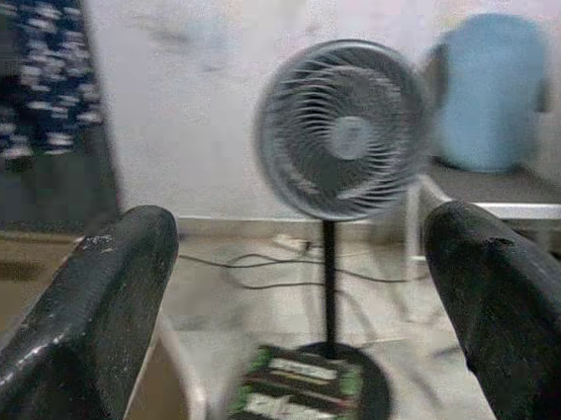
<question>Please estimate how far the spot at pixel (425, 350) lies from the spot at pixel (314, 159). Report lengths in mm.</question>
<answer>Close to 725mm.</answer>
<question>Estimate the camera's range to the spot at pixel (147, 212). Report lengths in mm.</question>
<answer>It's roughly 91mm from the lens.</answer>
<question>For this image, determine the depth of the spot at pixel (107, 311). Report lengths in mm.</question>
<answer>Depth: 62mm.</answer>
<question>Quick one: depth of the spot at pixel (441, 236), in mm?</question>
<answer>Roughly 93mm from the viewpoint.</answer>
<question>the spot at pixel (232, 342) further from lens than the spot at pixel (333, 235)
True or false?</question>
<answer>true</answer>
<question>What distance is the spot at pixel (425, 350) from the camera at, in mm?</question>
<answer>It's roughly 1053mm from the lens.</answer>
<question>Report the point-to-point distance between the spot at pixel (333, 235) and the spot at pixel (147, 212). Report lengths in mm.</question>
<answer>Somewhere around 683mm.</answer>
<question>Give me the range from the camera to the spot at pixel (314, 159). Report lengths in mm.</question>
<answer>Maybe 580mm.</answer>
